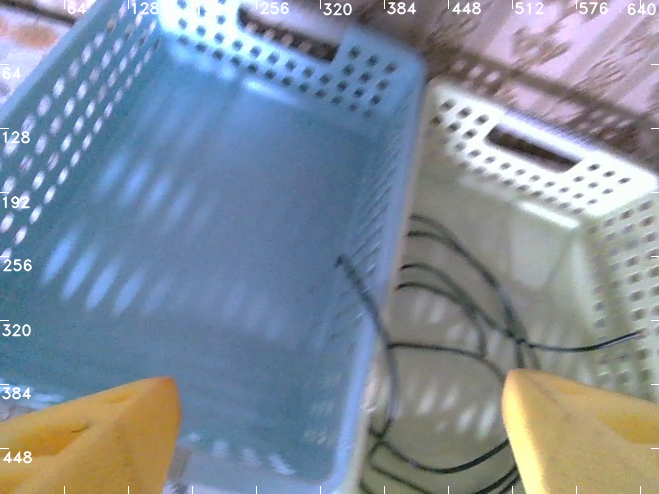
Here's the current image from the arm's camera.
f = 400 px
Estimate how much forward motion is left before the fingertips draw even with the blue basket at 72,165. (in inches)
Approx. 7.2 in.
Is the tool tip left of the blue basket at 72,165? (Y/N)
N.
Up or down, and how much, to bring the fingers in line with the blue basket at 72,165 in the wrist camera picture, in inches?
Up by 0.3 in.
